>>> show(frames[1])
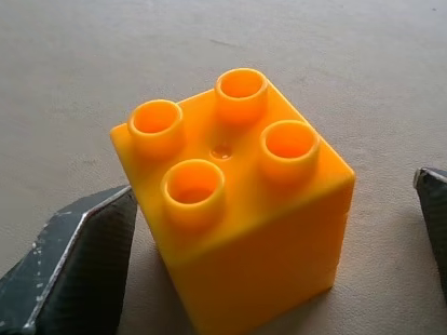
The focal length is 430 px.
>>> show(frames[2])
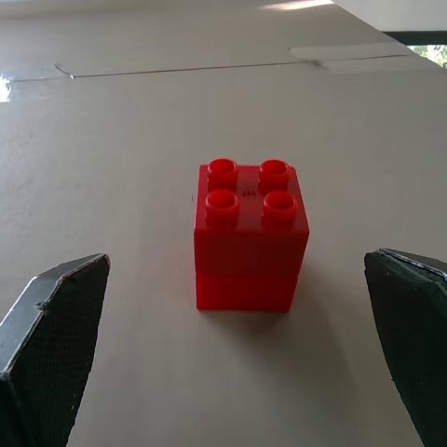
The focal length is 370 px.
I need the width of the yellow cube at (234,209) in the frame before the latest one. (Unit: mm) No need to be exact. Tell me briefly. 34 millimetres or so.
